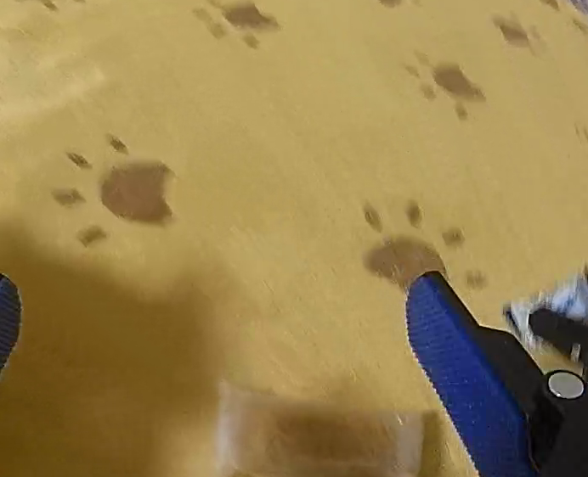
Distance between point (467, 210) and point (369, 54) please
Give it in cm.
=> about 15.3 centimeters
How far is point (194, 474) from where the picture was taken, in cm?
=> about 17.9 centimeters
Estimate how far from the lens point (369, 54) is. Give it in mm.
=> about 371 millimeters
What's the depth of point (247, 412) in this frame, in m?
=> about 0.198 meters
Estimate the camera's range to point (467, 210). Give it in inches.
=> about 11.3 inches
